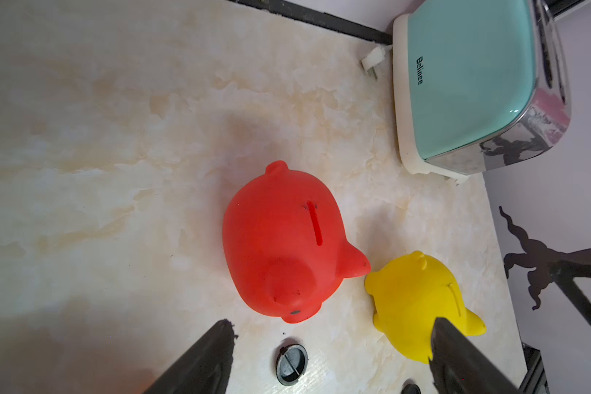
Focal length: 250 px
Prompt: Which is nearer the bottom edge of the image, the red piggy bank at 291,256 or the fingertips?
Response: the fingertips

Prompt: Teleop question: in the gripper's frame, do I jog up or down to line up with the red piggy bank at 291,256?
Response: down

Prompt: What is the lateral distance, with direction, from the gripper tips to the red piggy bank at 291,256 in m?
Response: 0.026 m left

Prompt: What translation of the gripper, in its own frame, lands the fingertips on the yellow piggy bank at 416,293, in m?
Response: 0.095 m right, 0.125 m down, 0.134 m forward

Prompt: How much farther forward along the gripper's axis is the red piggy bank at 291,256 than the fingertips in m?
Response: 0.070 m

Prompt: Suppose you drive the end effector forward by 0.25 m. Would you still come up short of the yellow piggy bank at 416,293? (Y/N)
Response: N

